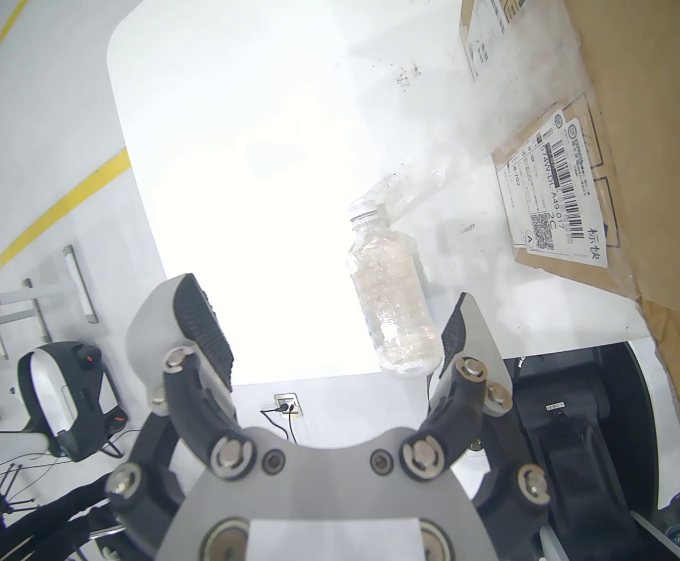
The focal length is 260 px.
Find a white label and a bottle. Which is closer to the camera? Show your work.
White label: pixel (546, 184), depth ≈ 15.5 cm
Bottle: pixel (381, 265), depth ≈ 26.0 cm
Comparison: 15.5 < 26.0
Closer to the camera: white label
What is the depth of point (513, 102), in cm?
14.5
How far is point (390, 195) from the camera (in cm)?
27.5
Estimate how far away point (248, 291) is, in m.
0.353
